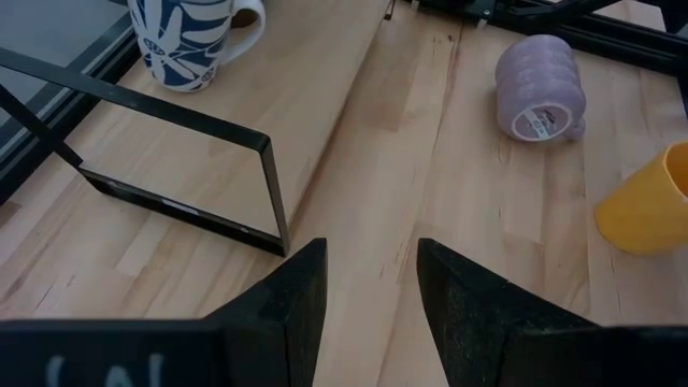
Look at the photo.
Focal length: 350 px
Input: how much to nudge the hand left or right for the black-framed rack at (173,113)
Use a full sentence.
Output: The arm's lateral step to align the jaws with the black-framed rack at (173,113) is 10.0 centimeters to the left.
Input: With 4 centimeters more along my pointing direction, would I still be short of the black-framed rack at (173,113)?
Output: Yes.
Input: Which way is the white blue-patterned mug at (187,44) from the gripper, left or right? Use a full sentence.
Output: Aligning the TCP with the white blue-patterned mug at (187,44) requires a shift to the left.
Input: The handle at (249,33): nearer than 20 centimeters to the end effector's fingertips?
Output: No.
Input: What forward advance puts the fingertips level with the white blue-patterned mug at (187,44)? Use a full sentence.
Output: Along the gripper's pointing direction, the white blue-patterned mug at (187,44) lies ahead of the fingertips by 23.3 centimeters.
